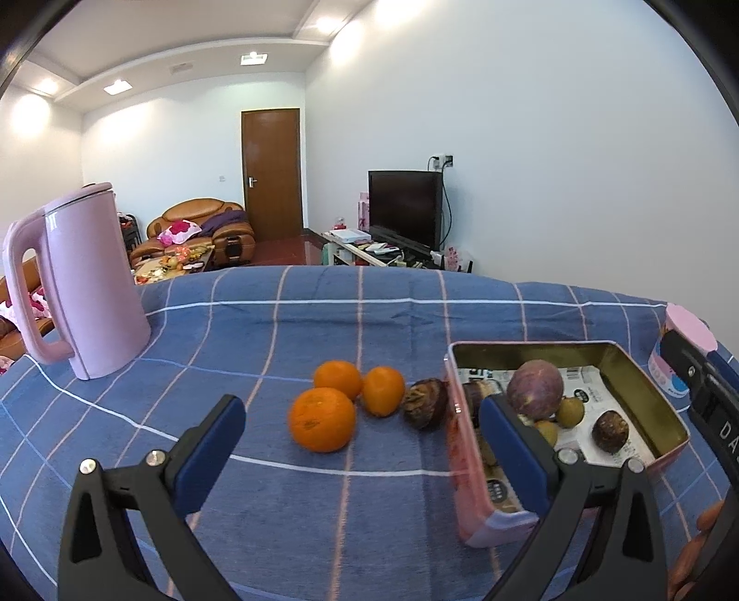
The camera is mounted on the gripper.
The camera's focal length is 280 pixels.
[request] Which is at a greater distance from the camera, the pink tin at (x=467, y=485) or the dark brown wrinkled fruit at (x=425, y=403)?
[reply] The dark brown wrinkled fruit
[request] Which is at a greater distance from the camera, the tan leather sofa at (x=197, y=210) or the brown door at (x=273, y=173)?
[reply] The brown door
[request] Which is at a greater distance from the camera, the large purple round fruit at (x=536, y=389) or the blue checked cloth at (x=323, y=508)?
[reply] The large purple round fruit
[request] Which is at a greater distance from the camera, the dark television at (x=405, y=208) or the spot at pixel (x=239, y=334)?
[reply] The dark television at (x=405, y=208)
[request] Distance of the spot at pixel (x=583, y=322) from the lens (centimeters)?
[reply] Roughly 26.0 cm
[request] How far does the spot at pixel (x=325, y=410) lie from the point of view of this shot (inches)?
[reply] Roughly 6.9 in
